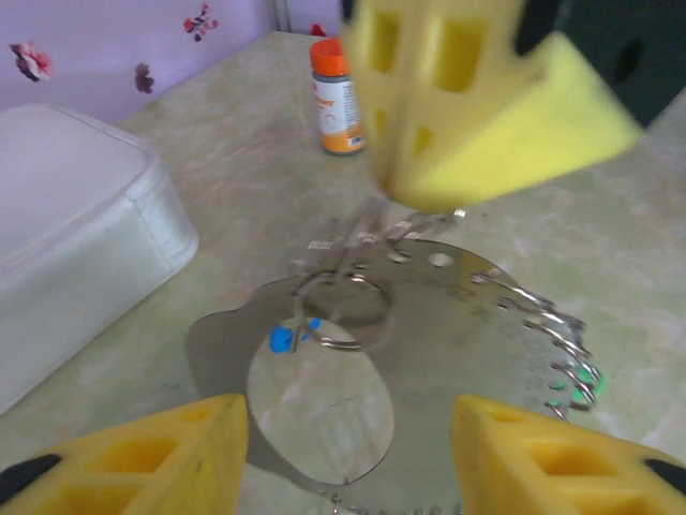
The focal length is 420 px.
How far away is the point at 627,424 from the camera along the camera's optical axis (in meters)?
0.246

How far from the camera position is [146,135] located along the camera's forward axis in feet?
1.777

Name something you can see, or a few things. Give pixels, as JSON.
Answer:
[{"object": "small ring", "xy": [343, 311]}, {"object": "blue key", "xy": [281, 338]}, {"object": "keyring", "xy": [386, 311]}]

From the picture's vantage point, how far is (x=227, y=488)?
0.263ft

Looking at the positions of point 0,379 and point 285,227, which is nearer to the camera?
point 0,379

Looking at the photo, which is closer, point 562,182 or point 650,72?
point 650,72

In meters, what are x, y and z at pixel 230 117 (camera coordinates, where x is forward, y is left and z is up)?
(0.556, 0.149, 0.185)

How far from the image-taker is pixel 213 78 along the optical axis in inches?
25.56

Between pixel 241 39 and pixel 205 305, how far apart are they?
59.8 centimetres

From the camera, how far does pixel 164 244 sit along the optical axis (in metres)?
0.340

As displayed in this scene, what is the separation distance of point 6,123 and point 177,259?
211 mm

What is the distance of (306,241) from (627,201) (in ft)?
0.961

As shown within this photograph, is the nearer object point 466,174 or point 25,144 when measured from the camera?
point 466,174

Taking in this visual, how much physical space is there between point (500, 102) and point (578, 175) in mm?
413

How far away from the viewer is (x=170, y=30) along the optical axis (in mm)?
630

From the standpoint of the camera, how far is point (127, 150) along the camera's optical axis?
1.103 feet

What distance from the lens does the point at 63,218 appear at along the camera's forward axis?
0.284 m

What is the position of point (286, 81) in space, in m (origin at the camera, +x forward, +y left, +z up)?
(0.619, 0.083, 0.259)
